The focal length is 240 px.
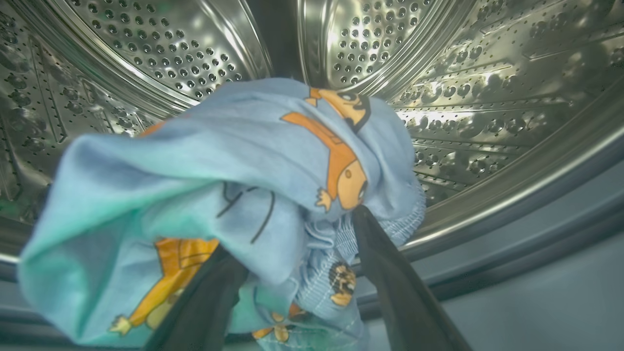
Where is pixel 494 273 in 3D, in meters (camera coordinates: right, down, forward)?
(0.072, 0.041, 0.092)

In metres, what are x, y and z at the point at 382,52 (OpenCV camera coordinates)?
(0.095, -0.158, 0.319)

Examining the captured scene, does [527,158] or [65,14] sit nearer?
[527,158]

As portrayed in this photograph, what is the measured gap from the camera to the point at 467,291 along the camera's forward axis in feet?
0.31

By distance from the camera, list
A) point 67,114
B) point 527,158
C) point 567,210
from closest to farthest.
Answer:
1. point 567,210
2. point 527,158
3. point 67,114

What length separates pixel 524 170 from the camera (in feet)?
0.34

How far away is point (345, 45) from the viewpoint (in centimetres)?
31.5

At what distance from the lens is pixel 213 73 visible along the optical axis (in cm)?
33.2

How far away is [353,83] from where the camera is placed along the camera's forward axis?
346mm

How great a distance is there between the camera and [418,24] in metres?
0.30

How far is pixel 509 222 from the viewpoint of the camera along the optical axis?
0.323 ft

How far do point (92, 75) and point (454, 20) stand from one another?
0.44 m

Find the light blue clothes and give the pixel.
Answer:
[220, 171]

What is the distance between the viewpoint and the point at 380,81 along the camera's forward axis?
1.097 feet

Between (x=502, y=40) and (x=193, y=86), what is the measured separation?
0.38m

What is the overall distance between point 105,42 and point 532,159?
43.3cm

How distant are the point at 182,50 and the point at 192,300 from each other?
1.124ft

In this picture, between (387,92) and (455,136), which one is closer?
(455,136)
